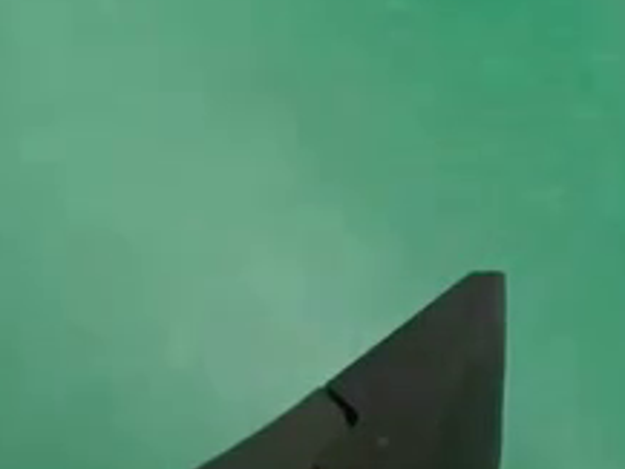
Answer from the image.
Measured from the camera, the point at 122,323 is 6.0 in away.
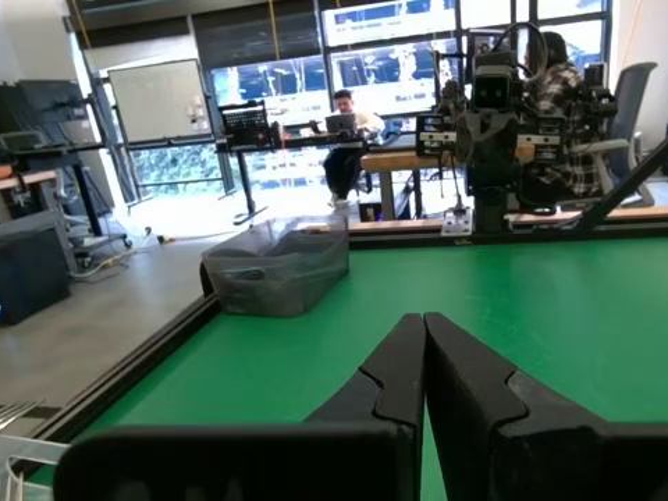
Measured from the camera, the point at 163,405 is 16.9 in away.
